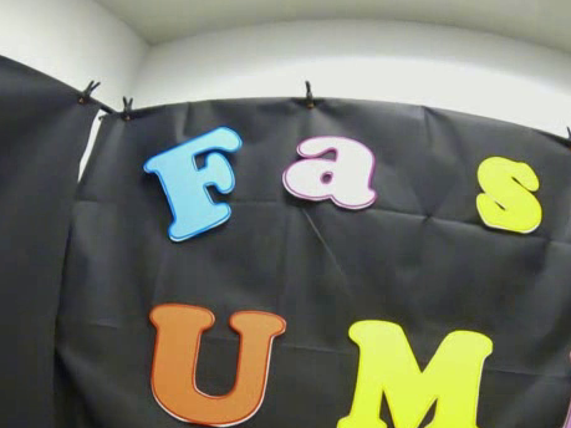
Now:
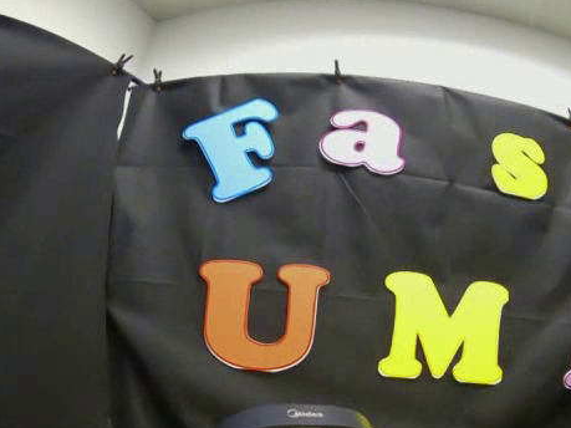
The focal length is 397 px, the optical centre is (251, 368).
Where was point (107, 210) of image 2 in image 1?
[64, 248]
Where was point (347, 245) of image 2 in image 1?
[309, 290]
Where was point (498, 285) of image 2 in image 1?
[480, 334]
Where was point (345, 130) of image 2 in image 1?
[311, 159]
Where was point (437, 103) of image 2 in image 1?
[416, 126]
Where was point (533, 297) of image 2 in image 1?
[521, 348]
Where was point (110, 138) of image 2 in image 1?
[71, 171]
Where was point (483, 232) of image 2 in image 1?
[465, 272]
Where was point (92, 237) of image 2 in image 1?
[46, 275]
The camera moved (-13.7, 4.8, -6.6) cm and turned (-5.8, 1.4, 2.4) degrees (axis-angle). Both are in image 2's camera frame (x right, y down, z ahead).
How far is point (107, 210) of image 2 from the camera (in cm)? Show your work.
Same point in image 1: (64, 248)
Lens distortion: too large to triangulate
Estimated depth ≈ 89.2 cm
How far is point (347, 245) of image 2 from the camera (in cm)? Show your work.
Same point in image 1: (309, 290)
Lens distortion: too large to triangulate
Estimated depth ≈ 90.2 cm
